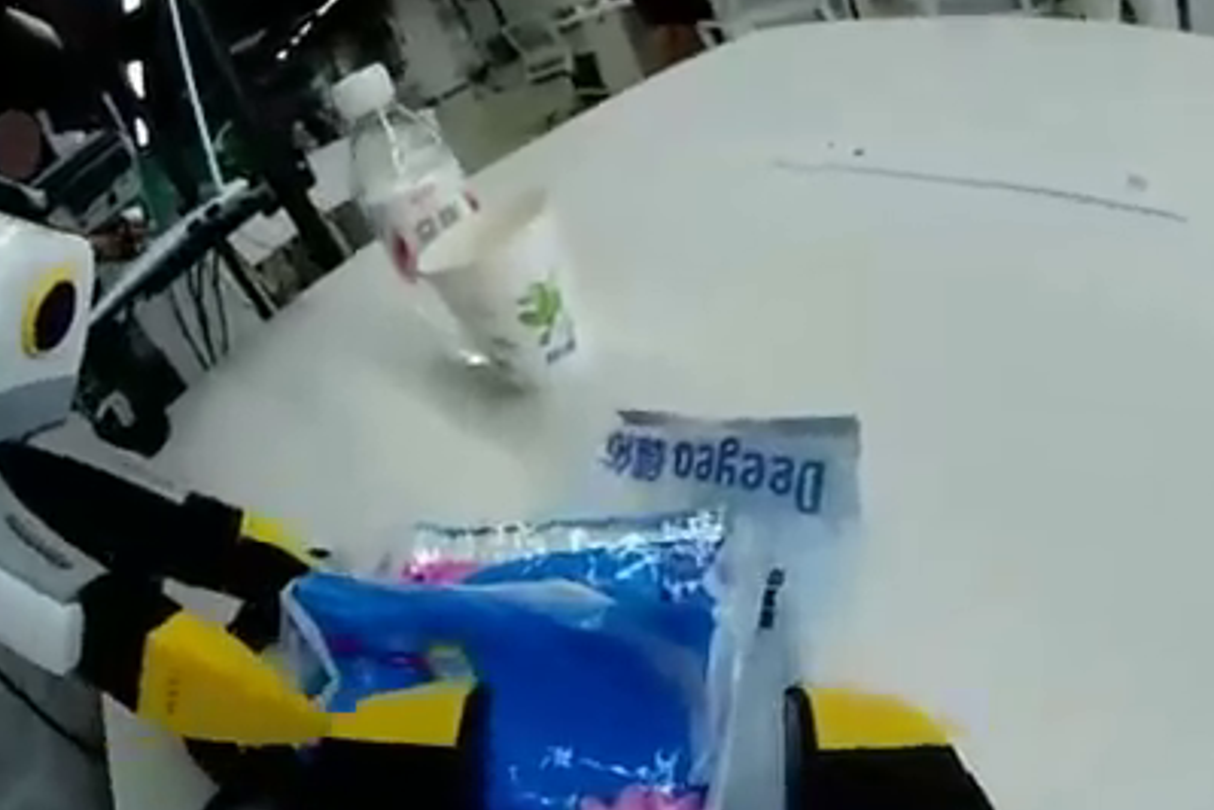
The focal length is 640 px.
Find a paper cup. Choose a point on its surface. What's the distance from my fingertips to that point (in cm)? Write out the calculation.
Where the fingertips would meet: pixel (683, 669), depth: about 12.8 cm
Paper cup: pixel (494, 266), depth: about 27.2 cm
Forward = object depth - fingertip depth = 27.2 - 12.8 = 14.4 cm
Right of the fingertips: about -7.0 cm
Down from the fingertips: about -11.7 cm
Straight-line distance = sqrt(forward^2 + right^2 + down^2) = sqrt(14.4^2 + (-7.0)^2 + (-11.7)^2) = 19.8 cm
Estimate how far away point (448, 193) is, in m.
0.312
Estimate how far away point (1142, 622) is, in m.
0.128
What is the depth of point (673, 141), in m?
0.580
